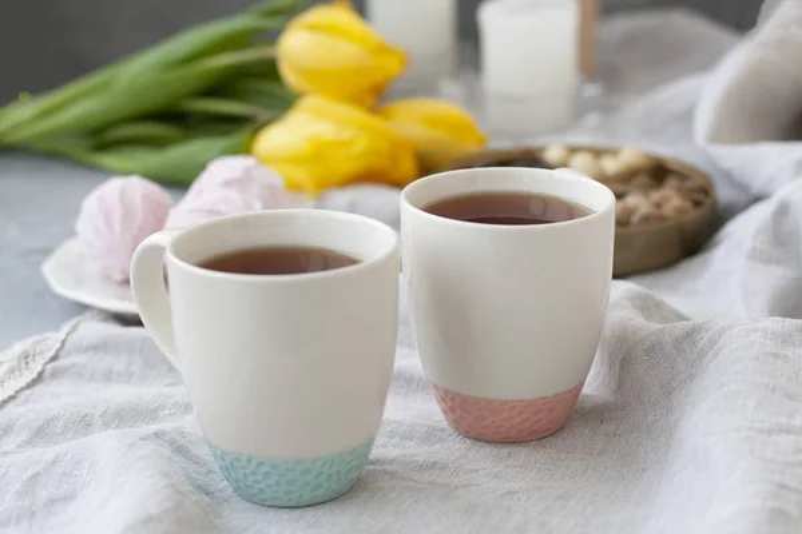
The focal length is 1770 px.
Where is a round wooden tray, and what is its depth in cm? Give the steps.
Location: (643, 235)
Endpoints: (456, 160), (705, 240)
Size in the image = sqrt((705 - 456)^2 + (240 - 160)^2) = 262 px
Real size ≈ 13.3 cm
Distance = focal length * real size / size in the image = 1770 * 13.3 / 262 = 89.9 cm
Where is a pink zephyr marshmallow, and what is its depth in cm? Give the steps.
Location: (229, 191)
Endpoints: (170, 211), (281, 178)
Size in the image = sqrt((281 - 170)^2 + (211 - 178)^2) = 116 px
Real size ≈ 5.7 cm
Distance = focal length * real size / size in the image = 1770 * 5.7 / 116 = 87.0 cm
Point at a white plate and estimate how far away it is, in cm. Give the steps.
Location: (122, 299)
Endpoints: (52, 289), (397, 190)
Size in the image = sqrt((397 - 52)^2 + (289 - 190)^2) = 359 px
Real size ≈ 18.3 cm
Distance = focal length * real size / size in the image = 1770 * 18.3 / 359 = 90.2 cm
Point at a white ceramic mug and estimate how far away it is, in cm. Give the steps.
Location: (278, 346)
Endpoints: (235, 215), (329, 498)
Size in the image = sqrt((329 - 235)^2 + (498 - 215)^2) = 298 px
Real size ≈ 11.1 cm
Distance = focal length * real size / size in the image = 1770 * 11.1 / 298 = 65.9 cm
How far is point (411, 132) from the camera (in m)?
1.063
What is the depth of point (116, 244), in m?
0.870
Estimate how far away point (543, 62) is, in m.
1.183
